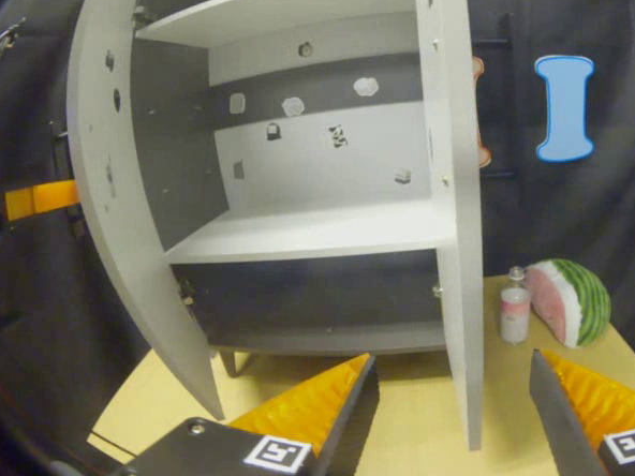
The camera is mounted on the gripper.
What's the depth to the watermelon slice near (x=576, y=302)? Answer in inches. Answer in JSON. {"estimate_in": 10.9}
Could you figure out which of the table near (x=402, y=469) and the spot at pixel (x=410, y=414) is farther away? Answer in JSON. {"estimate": "spot at pixel (x=410, y=414)"}
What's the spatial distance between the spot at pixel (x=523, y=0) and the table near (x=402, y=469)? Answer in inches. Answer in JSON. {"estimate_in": 23.6}
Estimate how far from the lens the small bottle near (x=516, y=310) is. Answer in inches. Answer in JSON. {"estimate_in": 12.4}
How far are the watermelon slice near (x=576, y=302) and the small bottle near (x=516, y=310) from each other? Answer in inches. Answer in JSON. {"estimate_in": 2.7}
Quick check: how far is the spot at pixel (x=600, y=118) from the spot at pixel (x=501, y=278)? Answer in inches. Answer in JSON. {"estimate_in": 12.4}
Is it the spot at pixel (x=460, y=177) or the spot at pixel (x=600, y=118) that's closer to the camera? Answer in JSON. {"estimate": "spot at pixel (x=460, y=177)"}
